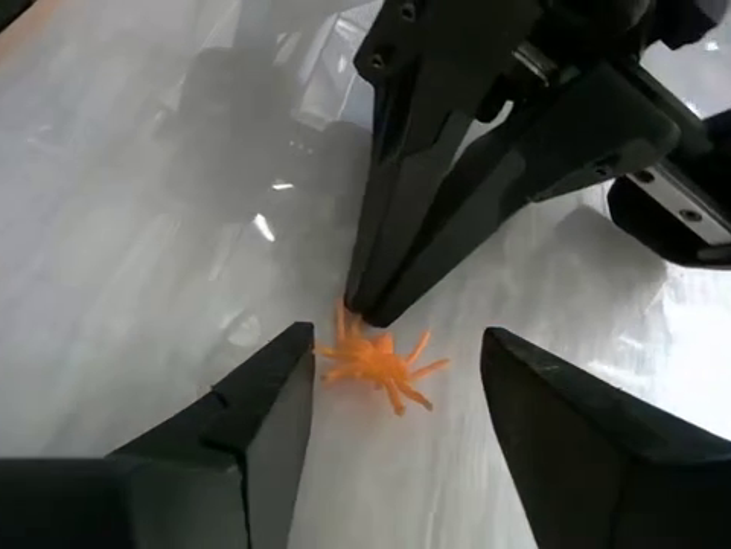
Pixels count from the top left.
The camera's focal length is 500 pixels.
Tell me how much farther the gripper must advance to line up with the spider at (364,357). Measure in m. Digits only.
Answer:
0.015
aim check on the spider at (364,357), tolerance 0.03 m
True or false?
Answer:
true
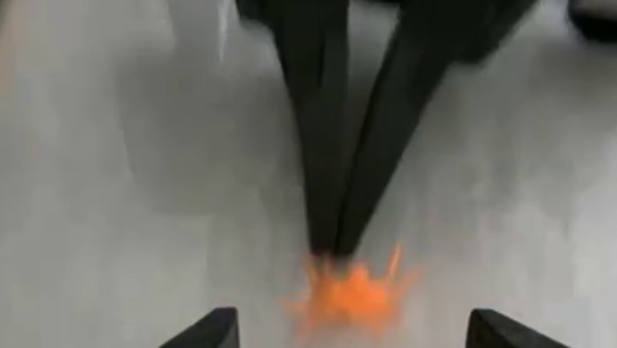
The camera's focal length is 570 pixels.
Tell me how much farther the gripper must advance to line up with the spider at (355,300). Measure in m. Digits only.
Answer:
0.032
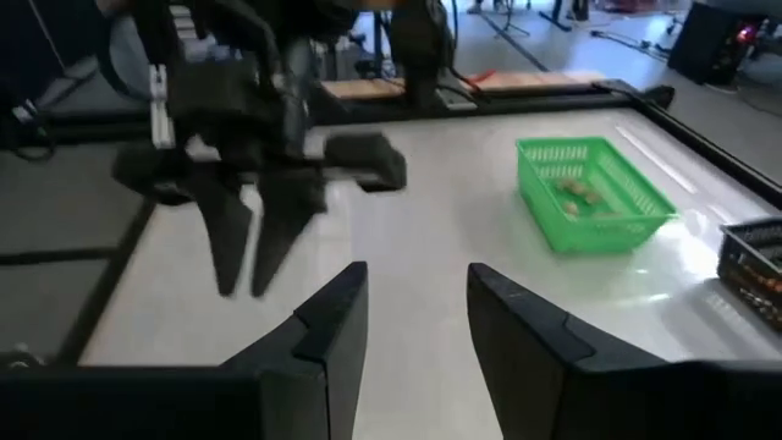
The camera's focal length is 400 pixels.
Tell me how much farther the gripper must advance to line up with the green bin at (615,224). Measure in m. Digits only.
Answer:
0.247
